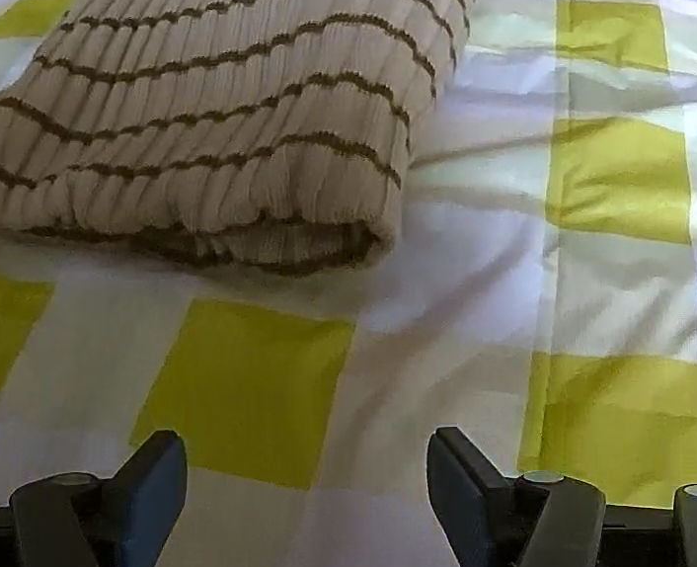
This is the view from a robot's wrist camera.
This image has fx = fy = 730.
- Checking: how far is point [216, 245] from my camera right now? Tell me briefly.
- It's roughly 239mm from the lens.
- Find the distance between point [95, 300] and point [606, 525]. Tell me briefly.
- The distance is about 200mm.
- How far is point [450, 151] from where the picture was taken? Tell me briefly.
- Point [450, 151] sits about 274mm away.
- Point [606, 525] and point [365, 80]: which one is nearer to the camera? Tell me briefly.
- Point [606, 525] is the nearer one.
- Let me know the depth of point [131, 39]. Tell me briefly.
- Its depth is about 276mm.
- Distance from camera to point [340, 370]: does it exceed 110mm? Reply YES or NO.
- YES
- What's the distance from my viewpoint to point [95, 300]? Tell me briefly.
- Close to 245mm.
